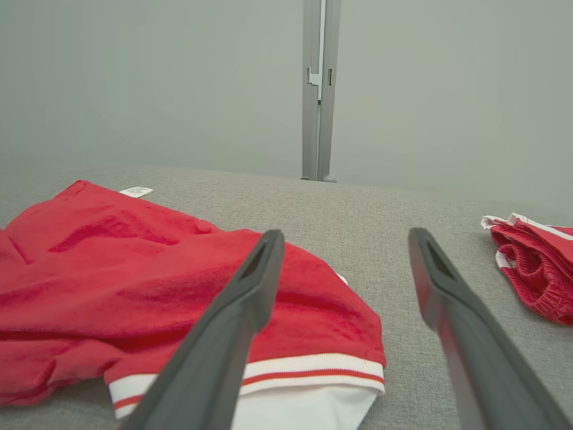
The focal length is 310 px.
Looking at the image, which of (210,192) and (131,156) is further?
(131,156)

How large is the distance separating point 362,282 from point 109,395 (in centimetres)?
19.9

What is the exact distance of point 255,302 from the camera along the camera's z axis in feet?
0.279

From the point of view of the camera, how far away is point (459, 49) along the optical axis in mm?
580

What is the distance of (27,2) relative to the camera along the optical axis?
71.9cm

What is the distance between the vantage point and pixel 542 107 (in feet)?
1.946

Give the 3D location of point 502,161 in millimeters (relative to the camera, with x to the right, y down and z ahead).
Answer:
(508, -126, 669)

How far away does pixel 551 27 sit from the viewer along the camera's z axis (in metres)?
0.521

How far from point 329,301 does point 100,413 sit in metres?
0.153

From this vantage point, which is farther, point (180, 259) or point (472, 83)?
point (472, 83)

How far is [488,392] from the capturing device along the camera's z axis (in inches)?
2.18

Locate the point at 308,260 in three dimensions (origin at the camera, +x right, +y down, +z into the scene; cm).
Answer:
(1.5, 3.1, 21.1)

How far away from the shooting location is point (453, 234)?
0.344 meters

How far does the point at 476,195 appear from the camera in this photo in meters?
0.722

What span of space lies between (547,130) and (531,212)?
35.2 cm

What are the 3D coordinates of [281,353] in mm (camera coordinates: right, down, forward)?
(-3, 80, 183)

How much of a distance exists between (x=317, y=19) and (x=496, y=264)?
56.8cm

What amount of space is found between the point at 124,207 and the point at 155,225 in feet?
0.133

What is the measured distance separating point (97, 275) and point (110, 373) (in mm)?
92

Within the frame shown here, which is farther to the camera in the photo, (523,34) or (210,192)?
(523,34)

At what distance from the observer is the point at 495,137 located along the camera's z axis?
0.647 meters

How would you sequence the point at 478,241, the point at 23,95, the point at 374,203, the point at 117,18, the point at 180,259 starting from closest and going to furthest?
the point at 180,259
the point at 478,241
the point at 374,203
the point at 117,18
the point at 23,95

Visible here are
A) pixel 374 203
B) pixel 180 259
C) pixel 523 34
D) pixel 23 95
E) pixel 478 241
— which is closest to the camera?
pixel 180 259
